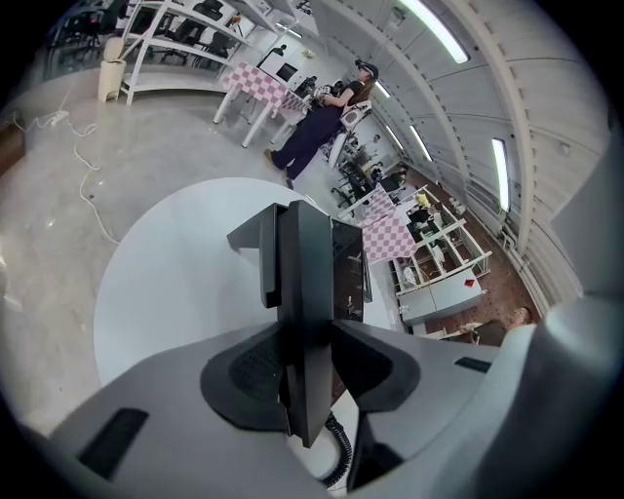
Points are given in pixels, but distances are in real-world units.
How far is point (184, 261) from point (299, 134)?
1.753m

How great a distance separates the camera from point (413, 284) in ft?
7.317

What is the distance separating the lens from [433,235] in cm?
263.3

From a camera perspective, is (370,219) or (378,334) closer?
(378,334)

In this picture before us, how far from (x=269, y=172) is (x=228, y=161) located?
473 mm

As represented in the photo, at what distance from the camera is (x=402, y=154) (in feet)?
14.512

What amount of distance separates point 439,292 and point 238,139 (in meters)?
3.724

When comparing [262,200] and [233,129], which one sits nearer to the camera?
[262,200]

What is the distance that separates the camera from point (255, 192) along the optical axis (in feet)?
0.714

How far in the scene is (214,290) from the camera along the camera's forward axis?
12.3cm

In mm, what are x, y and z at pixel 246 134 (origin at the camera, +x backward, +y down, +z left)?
(-1508, -1508, 790)

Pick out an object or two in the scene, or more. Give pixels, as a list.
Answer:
- handset (298, 254)

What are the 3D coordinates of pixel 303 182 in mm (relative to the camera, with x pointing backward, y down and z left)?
(-1953, -981, 59)

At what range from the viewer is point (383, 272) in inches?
107.38

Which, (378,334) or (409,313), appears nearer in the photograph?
(378,334)

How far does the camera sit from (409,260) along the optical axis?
312.4cm

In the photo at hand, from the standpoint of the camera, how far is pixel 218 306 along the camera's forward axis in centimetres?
12.1

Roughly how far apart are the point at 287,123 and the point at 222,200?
2.262 meters
